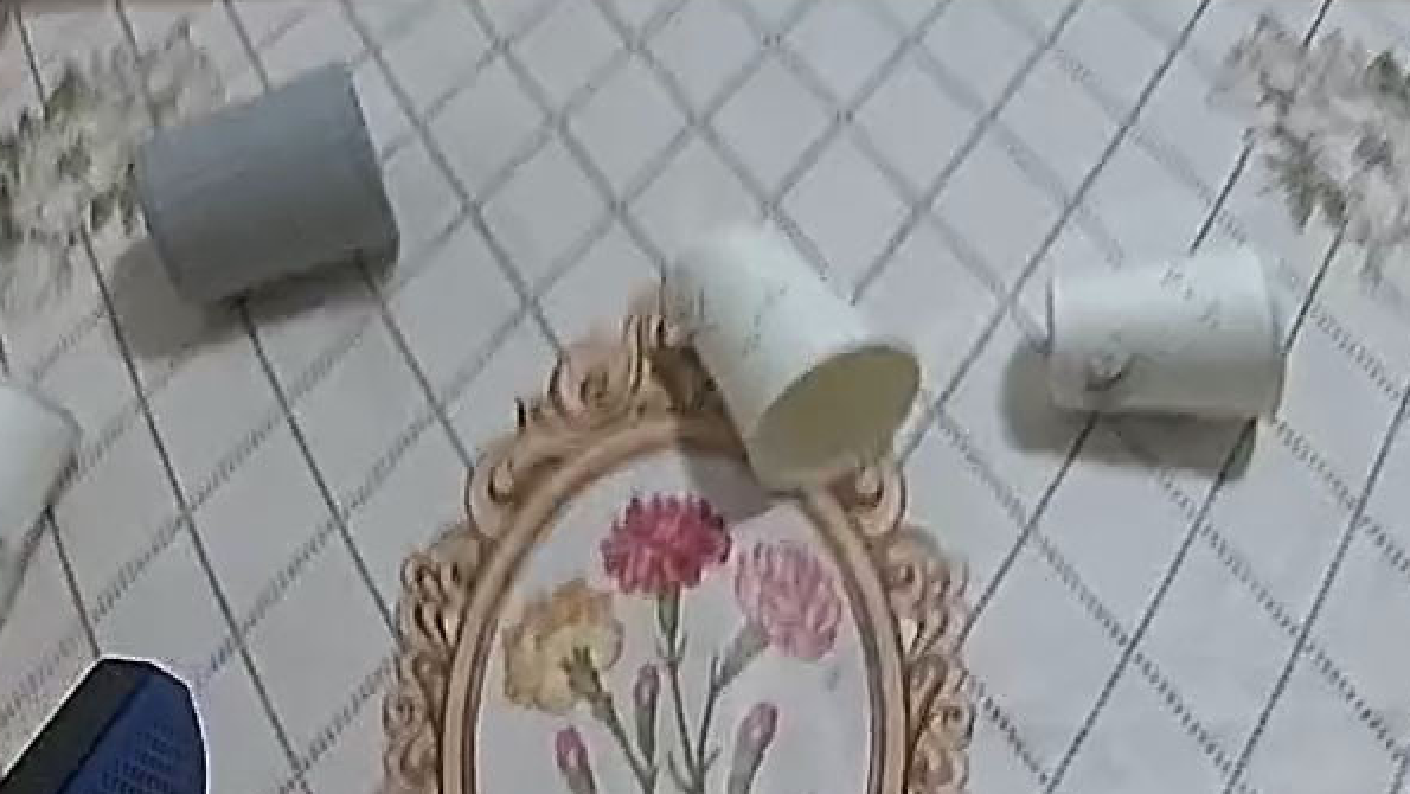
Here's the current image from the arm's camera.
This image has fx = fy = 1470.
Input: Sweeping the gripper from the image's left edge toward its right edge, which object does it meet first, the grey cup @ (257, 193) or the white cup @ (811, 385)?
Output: the grey cup
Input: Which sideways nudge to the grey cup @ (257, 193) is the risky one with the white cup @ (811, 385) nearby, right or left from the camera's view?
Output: right
